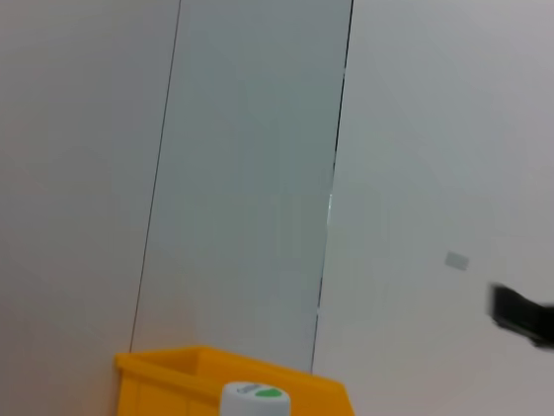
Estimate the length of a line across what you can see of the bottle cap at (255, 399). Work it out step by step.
True span ~ 3.1 cm
Edges: (221, 399), (289, 399)
Apparent span = 289 - 221 = 68 px
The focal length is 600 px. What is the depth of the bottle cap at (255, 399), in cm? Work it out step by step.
Depth = focal length * true span / apparent span = 600 * 3.1 / 68 = 27.4 cm
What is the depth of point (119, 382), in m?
0.587
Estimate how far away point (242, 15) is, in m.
0.746
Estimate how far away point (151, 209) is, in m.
0.616
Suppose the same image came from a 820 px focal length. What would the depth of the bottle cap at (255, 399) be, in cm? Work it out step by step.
Depth = focal length * true span / apparent span = 820 * 3.1 / 68 = 37.4 cm
